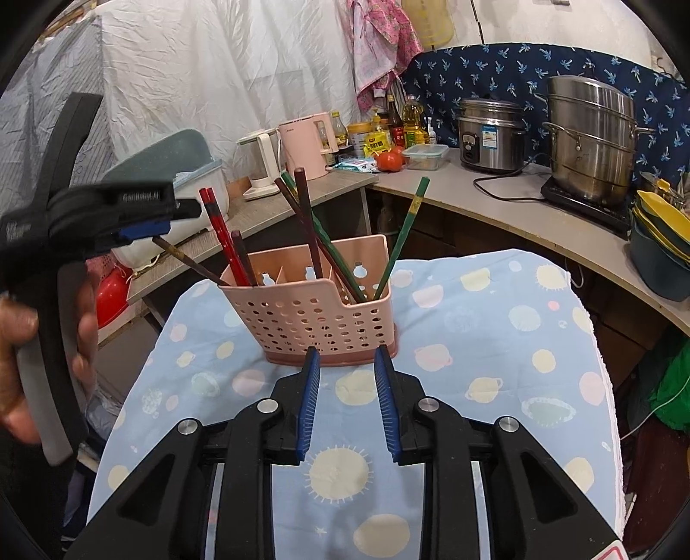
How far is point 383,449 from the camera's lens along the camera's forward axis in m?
0.242

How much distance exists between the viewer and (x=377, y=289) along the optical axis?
298 millimetres

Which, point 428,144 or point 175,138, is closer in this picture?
point 175,138

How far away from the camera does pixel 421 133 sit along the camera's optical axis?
0.963 m

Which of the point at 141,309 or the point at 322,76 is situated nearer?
the point at 141,309

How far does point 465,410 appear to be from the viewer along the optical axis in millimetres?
250

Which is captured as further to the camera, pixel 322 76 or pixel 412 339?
pixel 322 76

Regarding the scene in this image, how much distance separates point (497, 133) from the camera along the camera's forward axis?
0.646 meters

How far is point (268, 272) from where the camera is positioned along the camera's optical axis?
329mm

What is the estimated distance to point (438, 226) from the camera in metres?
0.827

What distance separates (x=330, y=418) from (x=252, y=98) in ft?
3.447

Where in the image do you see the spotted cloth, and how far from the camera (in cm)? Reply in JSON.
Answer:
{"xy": [474, 344], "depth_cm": 30.8}

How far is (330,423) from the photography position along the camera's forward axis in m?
0.279

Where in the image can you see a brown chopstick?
[189, 262]

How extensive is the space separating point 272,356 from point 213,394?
11.0 centimetres

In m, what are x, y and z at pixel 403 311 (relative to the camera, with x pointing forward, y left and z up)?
(0.383, -0.082, -0.031)

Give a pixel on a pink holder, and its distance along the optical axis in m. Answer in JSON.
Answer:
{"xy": [319, 314], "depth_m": 0.281}

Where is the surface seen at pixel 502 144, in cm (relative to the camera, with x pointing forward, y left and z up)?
(66.3, -50.3, 47.1)

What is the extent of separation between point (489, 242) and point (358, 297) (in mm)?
531

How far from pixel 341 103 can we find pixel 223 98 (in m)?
0.527
